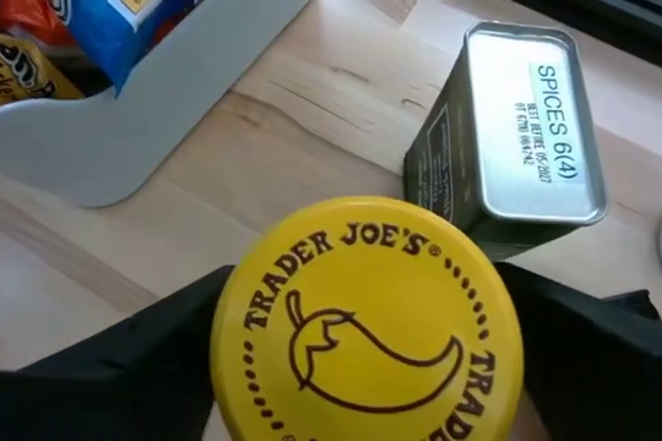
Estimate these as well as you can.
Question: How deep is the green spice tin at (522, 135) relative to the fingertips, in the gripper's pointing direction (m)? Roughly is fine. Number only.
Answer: 0.01

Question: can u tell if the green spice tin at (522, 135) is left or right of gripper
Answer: right

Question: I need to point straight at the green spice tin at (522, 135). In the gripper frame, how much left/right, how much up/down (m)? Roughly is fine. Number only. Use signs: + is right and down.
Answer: (0.04, -0.04)

